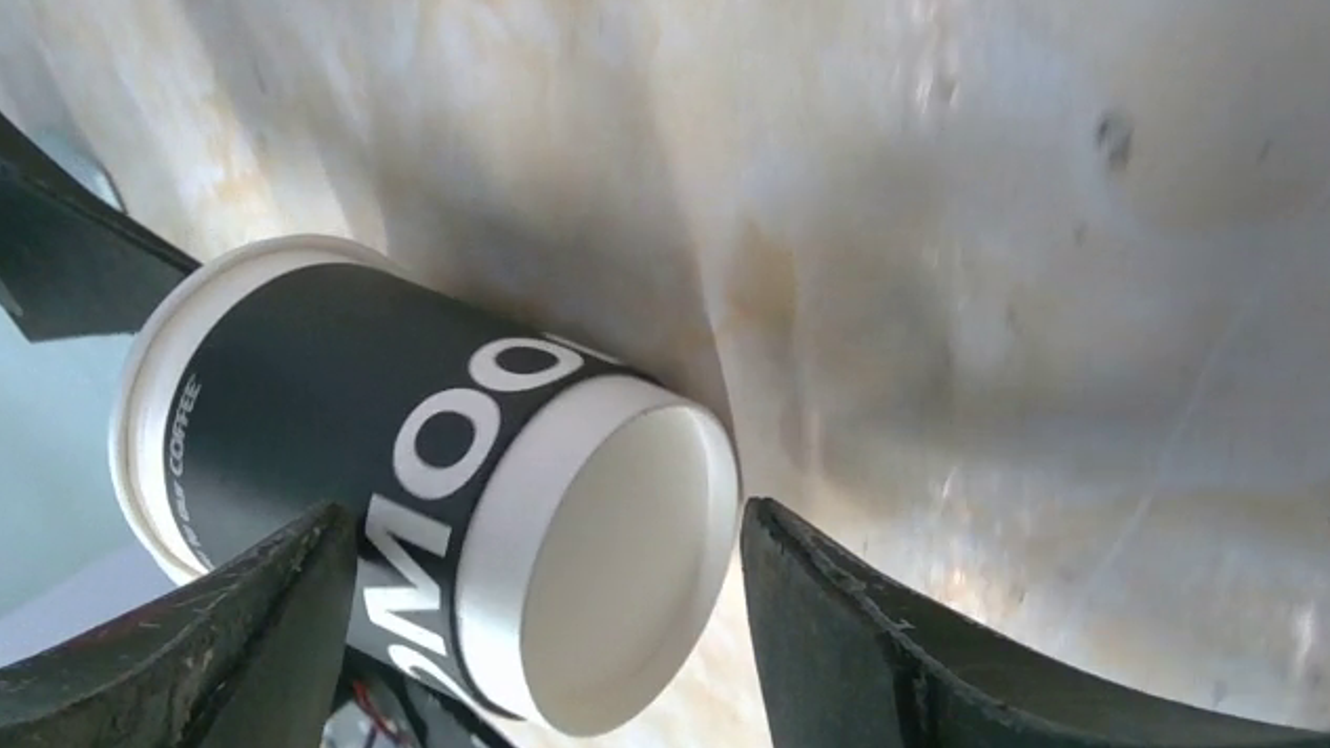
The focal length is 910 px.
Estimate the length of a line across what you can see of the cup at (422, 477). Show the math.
Physical size ~ 12.9 cm
Edge pixels: (129, 355), (715, 599)
Apparent size = sqrt((715 - 129)**2 + (599 - 355)**2) = 635 px
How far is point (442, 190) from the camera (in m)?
0.208
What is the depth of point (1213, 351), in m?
0.097
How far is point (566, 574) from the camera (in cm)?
14.1
